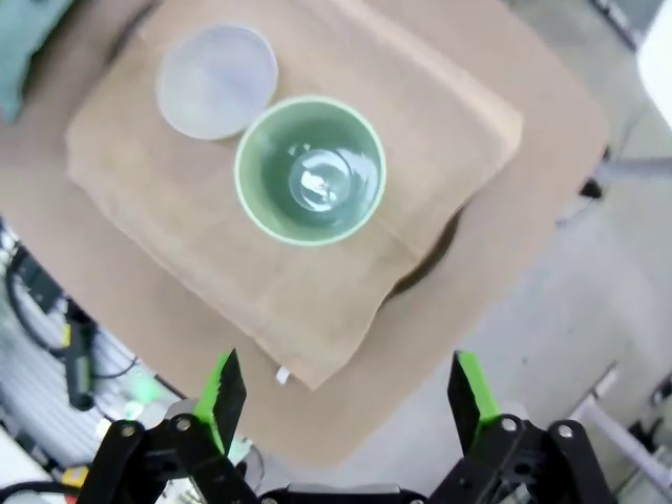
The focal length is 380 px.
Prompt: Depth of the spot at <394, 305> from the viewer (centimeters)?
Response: 39.6

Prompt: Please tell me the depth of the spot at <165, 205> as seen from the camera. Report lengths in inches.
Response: 14.4

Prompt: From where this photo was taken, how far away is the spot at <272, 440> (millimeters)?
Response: 425

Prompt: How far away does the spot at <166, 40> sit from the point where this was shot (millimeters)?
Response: 338

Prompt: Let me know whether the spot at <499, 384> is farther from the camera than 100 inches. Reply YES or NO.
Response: NO

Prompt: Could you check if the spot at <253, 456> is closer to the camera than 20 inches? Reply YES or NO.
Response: NO

